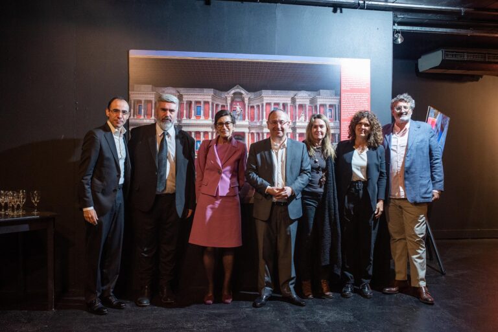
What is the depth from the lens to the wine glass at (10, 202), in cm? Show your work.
Edges: (10, 190), (9, 214)
Real size across the line of sight ~ 23.4 cm
Size in the image = sqrt((10 - 9)**2 + (214 - 190)**2) = 24 px
Focal length ~ 330 px
Depth = focal length * real size / size in the image = 330 * 23.4 / 24 = 321.7 cm
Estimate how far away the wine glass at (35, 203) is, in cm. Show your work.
Edges: (34, 190), (36, 212)
Real size across the line of sight ~ 22.7 cm
Size in the image = sqrt((36 - 34)**2 + (212 - 190)**2) = 22 px
Depth = focal length * real size / size in the image = 330 * 22.7 / 22 = 340.5 cm
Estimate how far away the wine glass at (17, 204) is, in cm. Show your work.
Edges: (17, 190), (17, 215)
Real size across the line of sight ~ 23.8 cm
Size in the image = 215 - 190 = 25 px
Depth = focal length * real size / size in the image = 330 * 23.8 / 25 = 314.2 cm
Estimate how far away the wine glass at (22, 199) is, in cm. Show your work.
Edges: (22, 189), (22, 212)
Real size across the line of sight ~ 22.5 cm
Size in the image = 212 - 189 = 23 px
Depth = focal length * real size / size in the image = 330 * 22.5 / 23 = 322.8 cm
